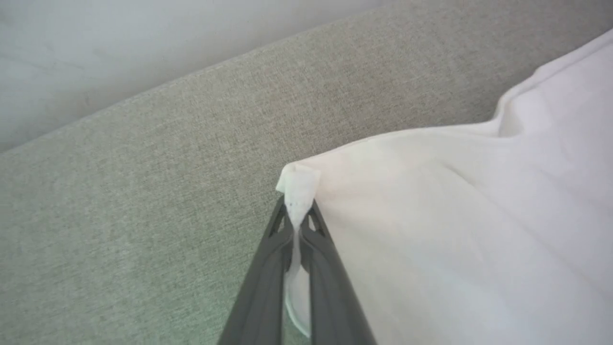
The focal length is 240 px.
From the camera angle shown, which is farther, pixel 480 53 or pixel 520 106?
pixel 480 53

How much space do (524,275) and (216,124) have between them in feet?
0.539

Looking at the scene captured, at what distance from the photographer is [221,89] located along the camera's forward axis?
0.137m

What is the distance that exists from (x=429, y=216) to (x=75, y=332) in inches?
6.93

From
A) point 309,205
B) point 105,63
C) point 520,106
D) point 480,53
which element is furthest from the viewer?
point 105,63

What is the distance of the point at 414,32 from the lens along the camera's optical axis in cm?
14.7

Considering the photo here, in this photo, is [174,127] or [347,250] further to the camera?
[174,127]

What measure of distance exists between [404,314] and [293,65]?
138mm

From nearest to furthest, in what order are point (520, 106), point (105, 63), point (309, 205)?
1. point (309, 205)
2. point (520, 106)
3. point (105, 63)

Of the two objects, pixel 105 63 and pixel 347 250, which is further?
pixel 105 63

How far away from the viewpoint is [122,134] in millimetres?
131

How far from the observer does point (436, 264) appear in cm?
10.0

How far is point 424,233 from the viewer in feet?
0.342

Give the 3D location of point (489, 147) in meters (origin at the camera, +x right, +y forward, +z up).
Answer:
(0.090, 0.113, 0.009)

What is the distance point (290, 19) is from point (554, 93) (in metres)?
0.232

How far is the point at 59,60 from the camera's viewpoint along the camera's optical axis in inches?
8.03

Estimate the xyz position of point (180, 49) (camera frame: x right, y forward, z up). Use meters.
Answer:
(-0.129, 0.240, 0.121)

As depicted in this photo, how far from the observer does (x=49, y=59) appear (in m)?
0.199

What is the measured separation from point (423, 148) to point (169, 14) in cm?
23.4

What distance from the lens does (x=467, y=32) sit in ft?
0.476

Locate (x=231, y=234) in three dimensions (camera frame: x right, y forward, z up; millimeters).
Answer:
(-36, 114, -33)

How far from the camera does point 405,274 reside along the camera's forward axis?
0.100 meters
